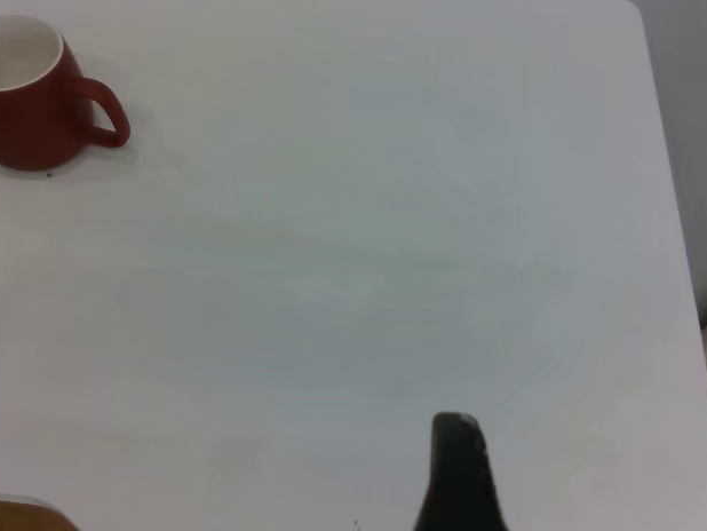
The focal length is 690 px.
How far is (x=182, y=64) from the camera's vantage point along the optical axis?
2.049 ft

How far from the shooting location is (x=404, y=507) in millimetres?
455

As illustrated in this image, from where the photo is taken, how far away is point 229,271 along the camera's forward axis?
527mm

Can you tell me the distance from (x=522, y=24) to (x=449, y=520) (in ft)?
2.22

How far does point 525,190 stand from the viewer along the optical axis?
59.3 centimetres

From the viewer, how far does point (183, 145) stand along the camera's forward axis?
0.58 metres

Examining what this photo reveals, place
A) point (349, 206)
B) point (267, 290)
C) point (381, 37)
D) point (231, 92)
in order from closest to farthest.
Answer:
point (267, 290), point (349, 206), point (231, 92), point (381, 37)

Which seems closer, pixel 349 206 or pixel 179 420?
pixel 179 420

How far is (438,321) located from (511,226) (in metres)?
0.11

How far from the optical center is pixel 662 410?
0.51m

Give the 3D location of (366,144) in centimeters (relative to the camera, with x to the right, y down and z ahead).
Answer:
(1.1, -10.4, 60.0)

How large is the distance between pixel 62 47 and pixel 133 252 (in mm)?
151

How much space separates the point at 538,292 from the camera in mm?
545

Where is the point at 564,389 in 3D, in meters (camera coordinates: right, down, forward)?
(0.152, 0.090, 0.507)

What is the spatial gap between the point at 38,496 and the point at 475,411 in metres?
0.29

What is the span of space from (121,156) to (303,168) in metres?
0.15

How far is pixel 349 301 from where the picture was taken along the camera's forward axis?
0.53 meters

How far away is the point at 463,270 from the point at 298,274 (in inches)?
5.13

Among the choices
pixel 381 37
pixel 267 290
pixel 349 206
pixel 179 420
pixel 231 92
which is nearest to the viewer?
pixel 179 420

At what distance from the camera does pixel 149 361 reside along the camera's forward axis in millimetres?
486

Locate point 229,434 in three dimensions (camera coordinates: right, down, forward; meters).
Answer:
(-0.083, 0.114, 0.467)

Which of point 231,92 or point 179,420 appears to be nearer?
point 179,420
